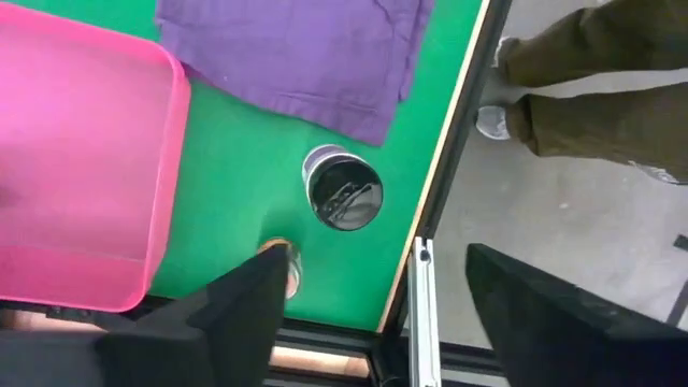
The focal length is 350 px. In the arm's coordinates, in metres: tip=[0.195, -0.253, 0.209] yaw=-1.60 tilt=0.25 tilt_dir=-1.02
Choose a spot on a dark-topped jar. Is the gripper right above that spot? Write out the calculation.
Dark-topped jar: at (344, 192)
Going straight down, the gripper lands at: (331, 196)
Error right in the image: about 0.007 m
Error up in the image: about 0.002 m
Image right, in the arm's axes = (cos(yaw), sin(yaw)) = (cos(-1.60), sin(-1.60)) = (-0.029, -1.000)
Image up, in the arm's axes = (-sin(yaw), cos(yaw)) = (1.000, -0.029)
Move = error right * image right + error up * image up = 0.007 * (-0.029, -1.000) + 0.002 * (1.000, -0.029) = (0.002, -0.007) m
Target = tip + move = (0.195, -0.253) + (0.002, -0.007) = (0.197, -0.260) m
Length of the move = sqrt(0.002^2 + (-0.007)^2) = 0.007 m
Lined up (within 0.02 m)? 0.007 < 0.02, so yes
